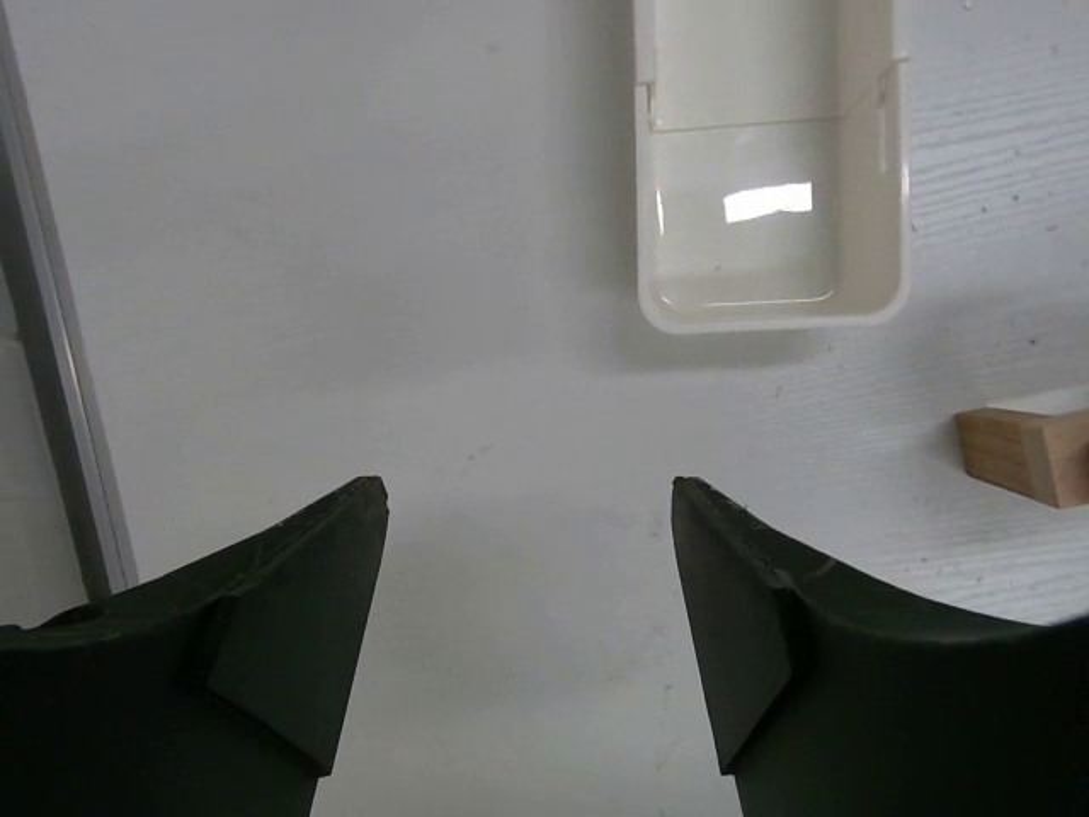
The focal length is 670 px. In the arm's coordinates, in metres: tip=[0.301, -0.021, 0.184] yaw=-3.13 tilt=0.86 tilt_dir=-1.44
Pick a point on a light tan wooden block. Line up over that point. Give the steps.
Light tan wooden block: at (1033, 455)
Going straight down, the gripper lands at: (591, 438)
Offset right in the image ≈ 0.164 m
Offset up in the image ≈ -0.002 m
Image right, in the arm's axes = (cos(yaw), sin(yaw)) = (cos(-3.13), sin(-3.13)) = (-1.000, -0.012)
Image up, in the arm's axes = (-sin(yaw), cos(yaw)) = (0.012, -1.000)
Move = offset right · image right + offset up · image up = 0.164 · (-1.000, -0.012) + (-0.002) · (0.012, -1.000) = (-0.164, 0.000) m
Goal = tip + move = (0.301, -0.021) + (-0.164, 0.000) = (0.137, -0.021) m
Distance to move = √((-0.164)² + 0.000²) = 0.164 m
Already lined up (within 0.02 m)? 0.164 ≥ 0.02, so no
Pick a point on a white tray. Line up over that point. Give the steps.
White tray: at (773, 140)
Going straight down, the gripper lands at: (591, 438)
Offset right in the image ≈ 0.084 m
Offset up in the image ≈ 0.134 m
Image right, in the arm's axes = (cos(yaw), sin(yaw)) = (cos(-3.13), sin(-3.13)) = (-1.000, -0.012)
Image up, in the arm's axes = (-sin(yaw), cos(yaw)) = (0.012, -1.000)
Move = offset right · image right + offset up · image up = 0.084 · (-1.000, -0.012) + 0.134 · (0.012, -1.000) = (-0.082, -0.135) m
Goal = tip + move = (0.301, -0.021) + (-0.082, -0.135) = (0.219, -0.156) m
Distance to move = √((-0.082)² + (-0.135)²) = 0.158 m
Already lined up (within 0.02 m)? 0.158 ≥ 0.02, so no
